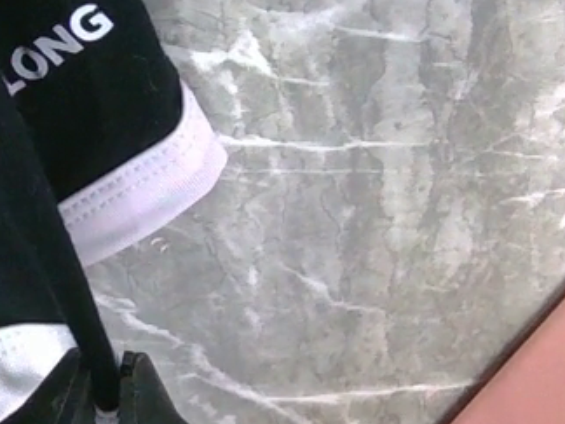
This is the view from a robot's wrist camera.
Of the two, the surface at (170, 273) and the surface at (539, 391), the farther is the surface at (539, 391).
As the crow flies, the surface at (238, 152) to the surface at (121, 9) is 4.2cm.
Of the surface at (238, 152) and the surface at (121, 9), the more remote from the camera is the surface at (238, 152).
Along the camera's viewing axis, the surface at (208, 21) is 13.8cm out.
The distance from the camera to the surface at (255, 239) comes out to 17.1cm.
In this image, the depth of the surface at (342, 157) is roughly 16.7cm.
